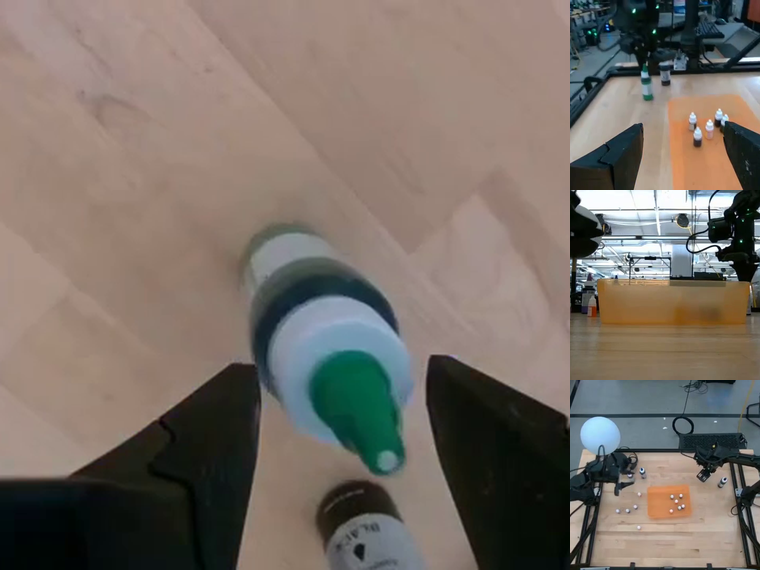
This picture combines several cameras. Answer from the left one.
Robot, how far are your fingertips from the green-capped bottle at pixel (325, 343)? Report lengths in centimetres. About 1.3 centimetres.
